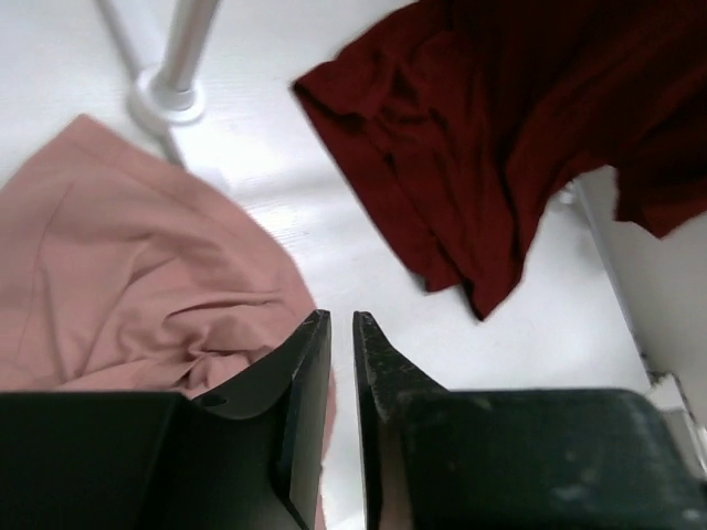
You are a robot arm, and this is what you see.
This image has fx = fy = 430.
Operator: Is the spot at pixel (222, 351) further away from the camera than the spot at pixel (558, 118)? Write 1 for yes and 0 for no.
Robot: 0
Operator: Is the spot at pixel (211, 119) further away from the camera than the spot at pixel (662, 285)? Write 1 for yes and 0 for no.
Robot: 0
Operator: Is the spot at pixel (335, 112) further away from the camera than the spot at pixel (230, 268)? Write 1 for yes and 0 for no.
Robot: 1
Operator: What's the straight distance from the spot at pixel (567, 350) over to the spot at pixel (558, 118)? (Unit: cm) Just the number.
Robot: 30.3
